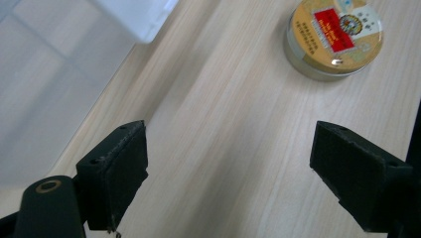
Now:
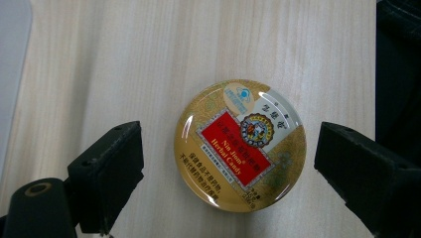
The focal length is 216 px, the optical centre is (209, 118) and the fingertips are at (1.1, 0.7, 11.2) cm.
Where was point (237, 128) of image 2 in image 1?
[337, 19]
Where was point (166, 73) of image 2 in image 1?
out of view
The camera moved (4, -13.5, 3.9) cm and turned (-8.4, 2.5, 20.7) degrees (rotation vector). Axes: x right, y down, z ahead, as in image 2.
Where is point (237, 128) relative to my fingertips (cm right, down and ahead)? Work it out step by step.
In image 1: (337, 19)
Lens distortion: small
Corrected for the turn = (337, 19) rotated by (8.4, -2.5, -20.7) degrees = (285, -61)
Disparity in y = -61 - 128 = -189 px
Pixels from centre = -61 - 118 = -179 px
Depth = (focal length * move down - pixels from centre * move ahead) / disparity = (216 * (-13.5) - (-179) * 3.9) / (-189) = (-2916 - (-698.1)) / (-189) = -2217.9 / (-189) = 11.7 cm
Right of the camera = (x - centre x) * depth / focal length = (237 - 209) * 11.7 / 216 = 1.5 cm
Down from the camera = (y - centre y) * depth / focal length = (128 - 118) * 11.7 / 216 = 0.5 cm
From the fingertips = (right, down, depth) - fingertips = (1.5, 0.5, 11.7) - (1.1, 0.7, 11.2) = (0.4, -0.2, 0.5) cm
Would the fingertips close on that exact spot? yes
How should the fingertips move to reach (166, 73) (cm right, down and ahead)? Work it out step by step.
In image 1: out of view, so can't triangulate
Depth: about 14.2 cm
Right of the camera = (x - centre x) * depth / focal length = (166 - 209) * 14.2 / 216 = -2.8 cm
Down from the camera = (y - centre y) * depth / focal length = (73 - 118) * 14.2 / 216 = -3.0 cm
From the fingertips = (right, down, depth) - fingertips = (-2.8, -3.0, 14.2) - (1.1, 0.7, 11.2) = (-3.9, -3.7, 3.0) cm
Would the fingertips close on that exact spot? no
